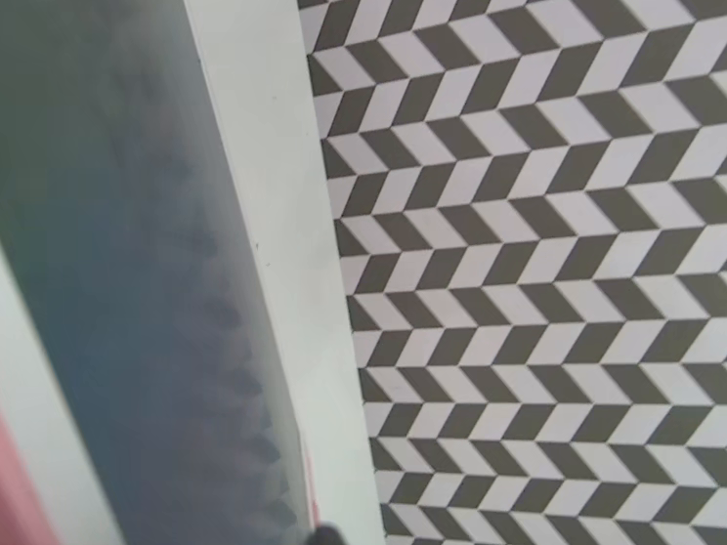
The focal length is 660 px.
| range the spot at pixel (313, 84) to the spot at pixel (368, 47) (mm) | 45 |
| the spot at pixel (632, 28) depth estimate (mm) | 414 |
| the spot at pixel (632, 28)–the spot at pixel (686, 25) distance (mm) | 24 |
